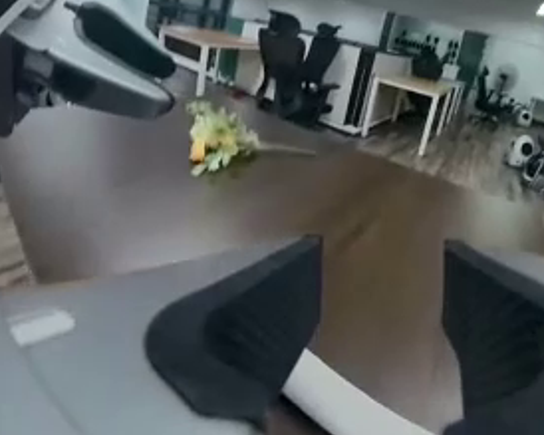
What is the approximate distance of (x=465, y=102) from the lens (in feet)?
14.13

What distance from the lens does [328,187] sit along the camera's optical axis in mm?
667

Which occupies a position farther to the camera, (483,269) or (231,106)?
(231,106)

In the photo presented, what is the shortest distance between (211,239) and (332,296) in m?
0.20

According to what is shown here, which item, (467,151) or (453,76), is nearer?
(467,151)

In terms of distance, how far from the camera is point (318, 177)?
700 mm

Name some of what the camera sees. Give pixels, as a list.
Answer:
- roll (362, 418)

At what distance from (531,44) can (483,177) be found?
3.25m

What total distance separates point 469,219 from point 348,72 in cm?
276.0

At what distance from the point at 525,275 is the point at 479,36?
570.6 centimetres

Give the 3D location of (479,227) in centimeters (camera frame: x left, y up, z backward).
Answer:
(-42.1, -5.1, -55.4)

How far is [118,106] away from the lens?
0.660ft

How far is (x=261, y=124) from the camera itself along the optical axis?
952 millimetres

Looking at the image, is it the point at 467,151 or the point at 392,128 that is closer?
the point at 467,151

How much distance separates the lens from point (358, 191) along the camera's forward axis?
66.2 centimetres

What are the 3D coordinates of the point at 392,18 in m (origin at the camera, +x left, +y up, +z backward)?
(-1.947, 3.396, -4.141)

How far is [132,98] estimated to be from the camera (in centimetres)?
20.2

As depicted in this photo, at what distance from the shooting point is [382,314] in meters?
0.40
